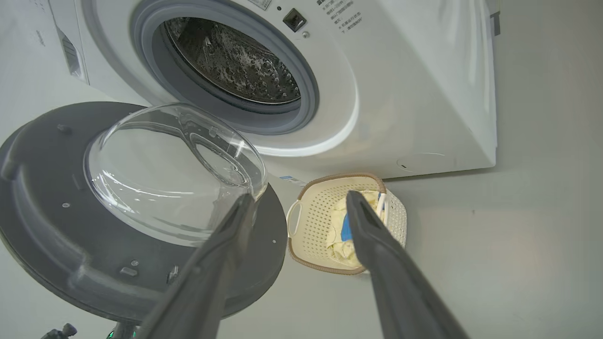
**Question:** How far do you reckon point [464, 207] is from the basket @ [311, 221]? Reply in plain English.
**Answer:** ~37.5 cm

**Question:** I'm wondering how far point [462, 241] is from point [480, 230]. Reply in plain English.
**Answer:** Just about 3.8 cm.

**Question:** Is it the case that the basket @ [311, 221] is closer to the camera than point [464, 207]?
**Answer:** No.

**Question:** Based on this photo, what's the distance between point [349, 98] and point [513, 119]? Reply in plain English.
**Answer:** Roughly 36.8 cm in a straight line.

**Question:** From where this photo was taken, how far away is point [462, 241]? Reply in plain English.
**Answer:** That's 44.6 cm.

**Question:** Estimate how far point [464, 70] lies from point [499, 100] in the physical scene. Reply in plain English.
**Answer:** Looks like 21.6 cm.

